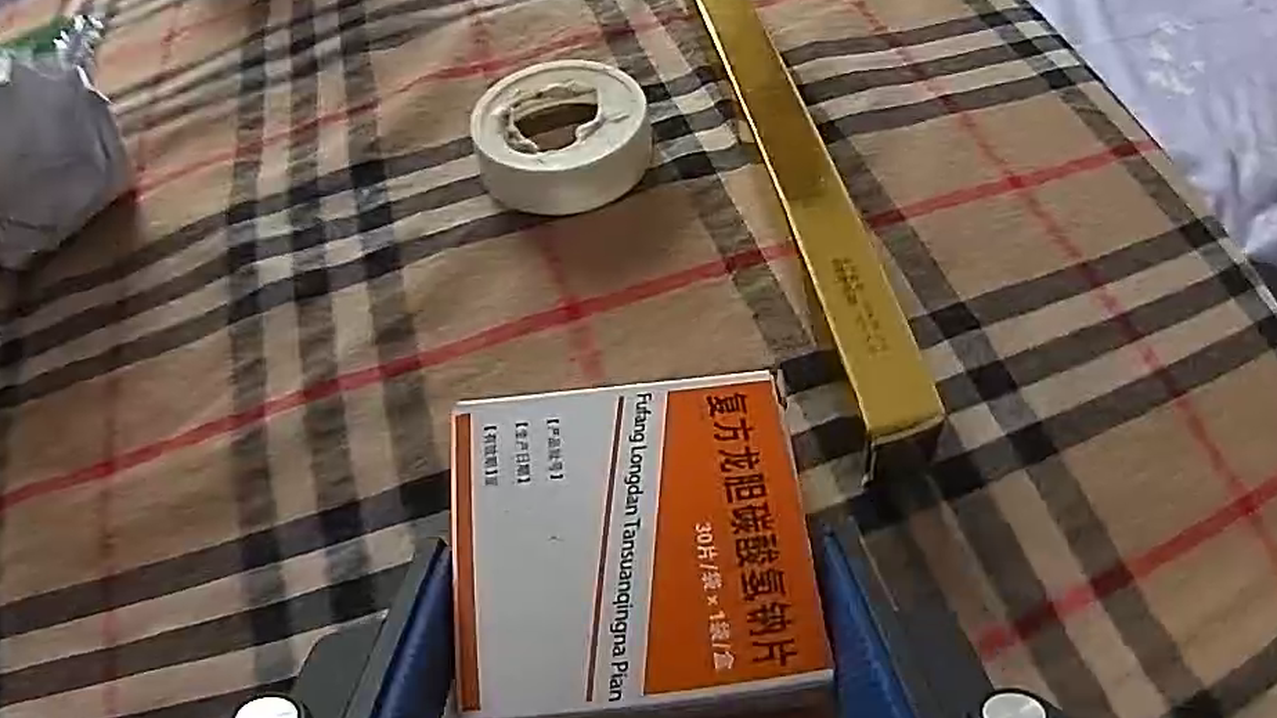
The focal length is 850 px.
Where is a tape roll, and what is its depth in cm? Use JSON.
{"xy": [559, 137], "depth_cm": 18.6}
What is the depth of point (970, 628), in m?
0.121
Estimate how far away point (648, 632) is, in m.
0.105
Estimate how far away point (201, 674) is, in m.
0.123
